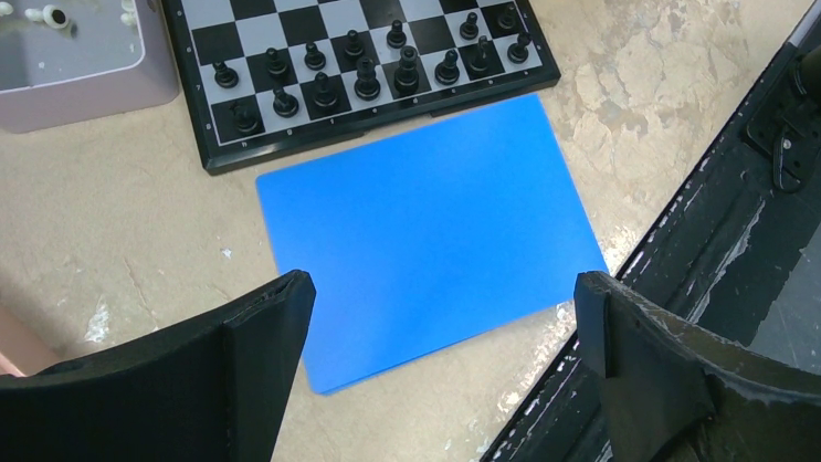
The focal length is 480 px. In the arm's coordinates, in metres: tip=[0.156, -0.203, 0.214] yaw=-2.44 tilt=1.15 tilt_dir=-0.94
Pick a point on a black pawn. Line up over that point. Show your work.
Black pawn: at (224, 75)
Where the gripper would land: (419, 321)
Error right in the image ≈ -0.144 m
Error up in the image ≈ 0.165 m
Image right, in the arm's axes = (cos(yaw), sin(yaw)) = (cos(-2.44), sin(-2.44)) = (-0.764, -0.645)
Image up, in the arm's axes = (-sin(yaw), cos(yaw)) = (0.645, -0.764)
Move = error right × image right + error up × image up = -0.144 × (-0.764, -0.645) + 0.165 × (0.645, -0.764) = (0.216, -0.033) m
New position = tip + move = (0.156, -0.203) + (0.216, -0.033) = (0.372, -0.236) m
Length of the move = √(0.216² + (-0.033)²) = 0.219 m
Lined up to begin with (within 0.02 m)? 0.219 ≥ 0.02, so no
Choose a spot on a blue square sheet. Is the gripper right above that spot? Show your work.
Blue square sheet: at (433, 227)
Where the gripper would land: (419, 321)
Error right in the image ≈ 0.008 m
Error up in the image ≈ 0.067 m
Image right, in the arm's axes = (cos(yaw), sin(yaw)) = (cos(-2.44), sin(-2.44)) = (-0.764, -0.645)
Image up, in the arm's axes = (-sin(yaw), cos(yaw)) = (0.645, -0.764)
Move = error right × image right + error up × image up = 0.008 × (-0.764, -0.645) + 0.067 × (0.645, -0.764) = (0.037, -0.056) m
New position = tip + move = (0.156, -0.203) + (0.037, -0.056) = (0.193, -0.259) m
Length of the move = √(0.037² + (-0.056)²) = 0.067 m
Lined up (within 0.02 m)? 0.067 ≥ 0.02, so no
